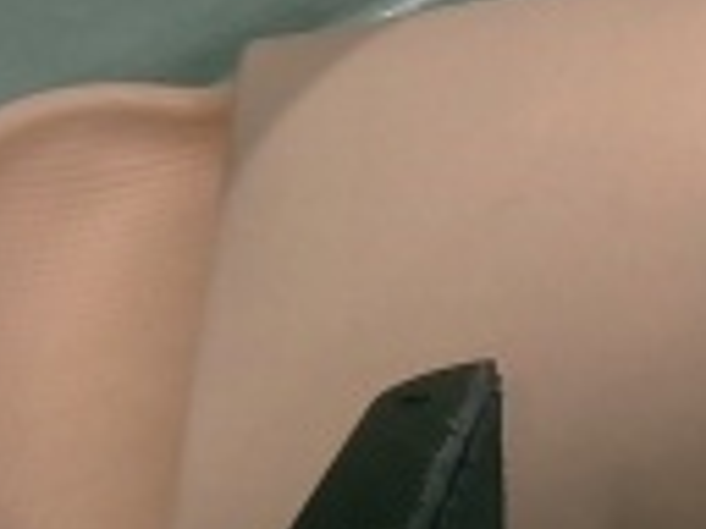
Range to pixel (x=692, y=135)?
0.12m
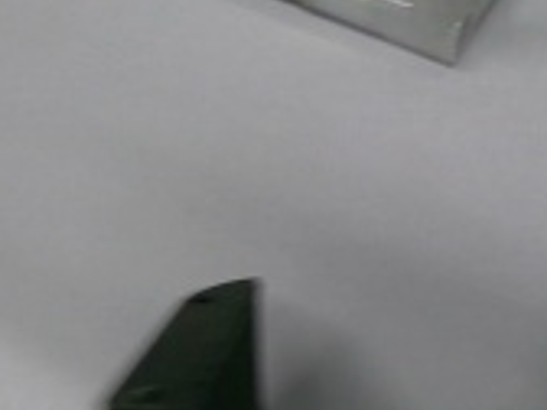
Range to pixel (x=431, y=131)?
0.14m
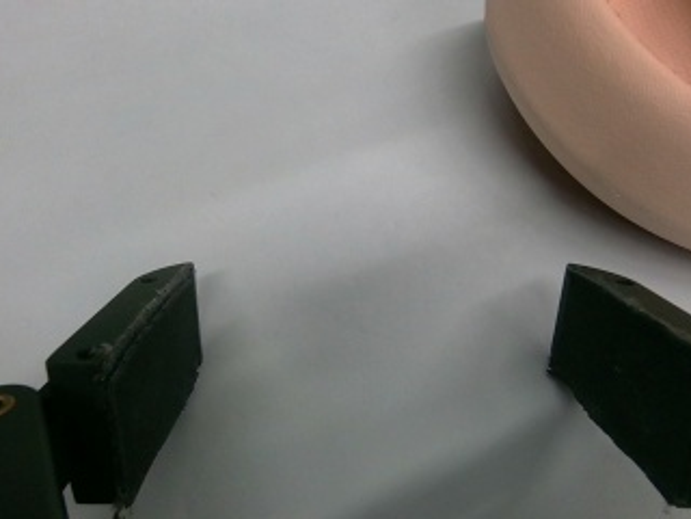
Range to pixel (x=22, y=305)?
0.12m
